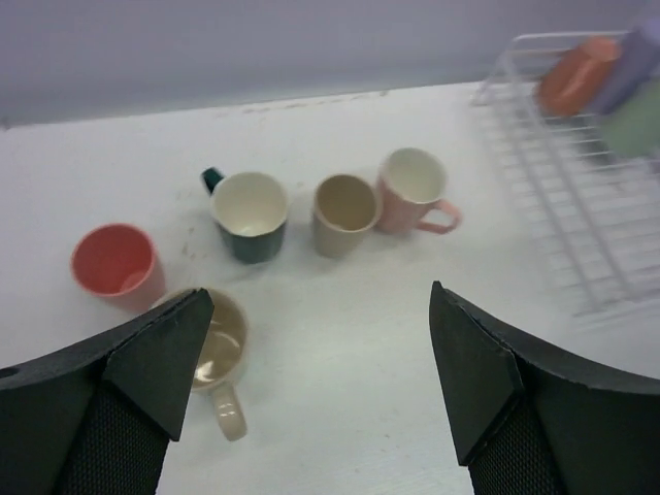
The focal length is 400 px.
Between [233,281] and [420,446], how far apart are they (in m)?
0.299

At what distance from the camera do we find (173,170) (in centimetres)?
56.0

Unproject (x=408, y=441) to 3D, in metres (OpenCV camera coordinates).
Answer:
(0.084, 0.222, 0.464)

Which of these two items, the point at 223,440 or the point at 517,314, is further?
the point at 517,314

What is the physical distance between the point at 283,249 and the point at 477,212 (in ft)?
0.987

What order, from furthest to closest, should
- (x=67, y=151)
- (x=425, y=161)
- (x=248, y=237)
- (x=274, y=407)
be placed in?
(x=67, y=151) > (x=425, y=161) > (x=274, y=407) > (x=248, y=237)

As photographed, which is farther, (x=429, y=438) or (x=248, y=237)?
(x=429, y=438)

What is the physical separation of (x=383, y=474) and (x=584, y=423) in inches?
17.38

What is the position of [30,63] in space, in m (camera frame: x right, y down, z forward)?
(-0.398, -0.243, 0.517)

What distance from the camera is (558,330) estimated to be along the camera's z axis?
552 millimetres

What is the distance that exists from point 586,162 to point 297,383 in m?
0.609

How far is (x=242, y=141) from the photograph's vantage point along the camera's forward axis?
0.596m

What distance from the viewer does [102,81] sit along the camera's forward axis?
56.8 centimetres

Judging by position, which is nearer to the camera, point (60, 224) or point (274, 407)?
point (274, 407)

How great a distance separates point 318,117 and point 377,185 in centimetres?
20.7

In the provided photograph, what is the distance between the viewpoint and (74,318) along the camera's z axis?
46.2 cm

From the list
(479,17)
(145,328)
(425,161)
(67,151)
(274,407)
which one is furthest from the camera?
(479,17)

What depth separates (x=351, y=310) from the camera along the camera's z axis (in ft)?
1.699

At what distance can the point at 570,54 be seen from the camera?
602 millimetres

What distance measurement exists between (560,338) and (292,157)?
1.501 ft

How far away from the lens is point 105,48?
0.525 meters

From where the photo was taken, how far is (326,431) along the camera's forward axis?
17.94 inches

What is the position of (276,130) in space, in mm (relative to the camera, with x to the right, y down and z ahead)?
(-91, -184, 615)
